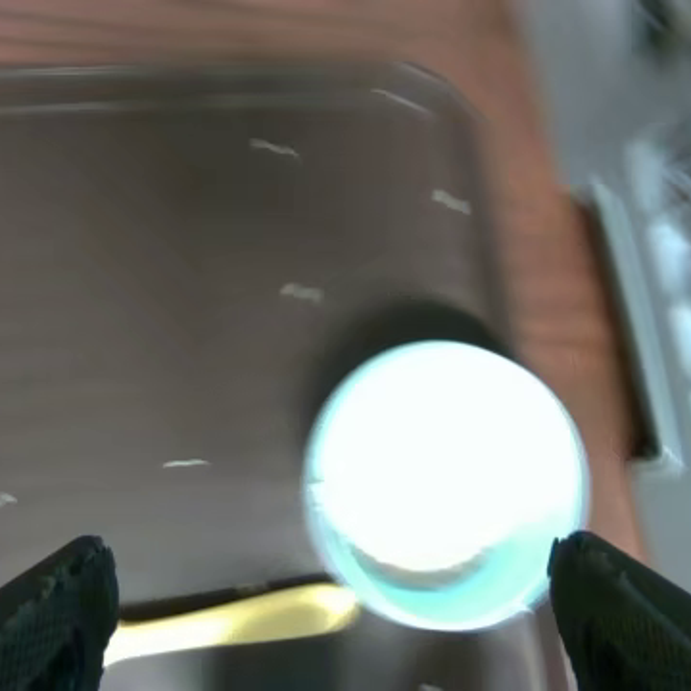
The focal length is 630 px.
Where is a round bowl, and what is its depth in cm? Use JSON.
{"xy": [440, 488], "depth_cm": 30.0}
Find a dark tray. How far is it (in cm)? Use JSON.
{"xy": [96, 288], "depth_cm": 29.3}
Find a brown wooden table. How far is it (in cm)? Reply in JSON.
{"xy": [536, 116], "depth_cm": 35.6}
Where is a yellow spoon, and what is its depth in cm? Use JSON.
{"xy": [238, 615], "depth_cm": 27.8}
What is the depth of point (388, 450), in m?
0.30
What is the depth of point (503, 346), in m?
0.33
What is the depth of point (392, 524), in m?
0.29
